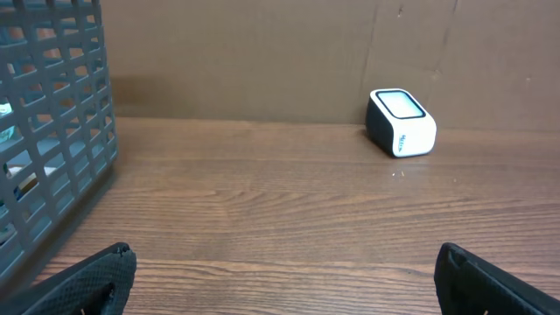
What would the camera-frame (x right, y down, z forward) coordinates of the scanner be, in millimeters, if you shifted the origin to the gripper's fingertips?
(206, -94, 385)
